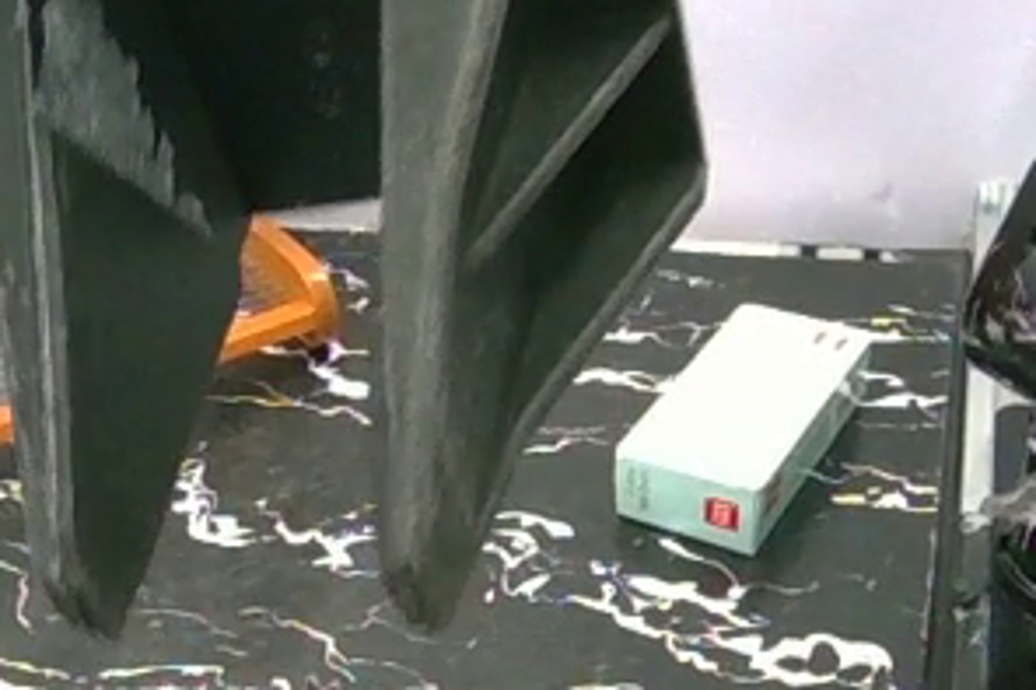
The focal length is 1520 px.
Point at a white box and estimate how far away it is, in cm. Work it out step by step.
Pixel: (747, 415)
Edge pixels: (679, 374), (809, 469)
Size in pixels = sqrt((809 - 679)**2 + (469 - 374)**2) = 161 px
Actual size ~ 6.2 cm
Depth = focal length * actual size / size in pixels = 1520 * 6.2 / 161 = 58.5 cm
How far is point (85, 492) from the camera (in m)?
0.17
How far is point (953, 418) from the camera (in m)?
0.60
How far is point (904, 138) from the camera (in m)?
0.71
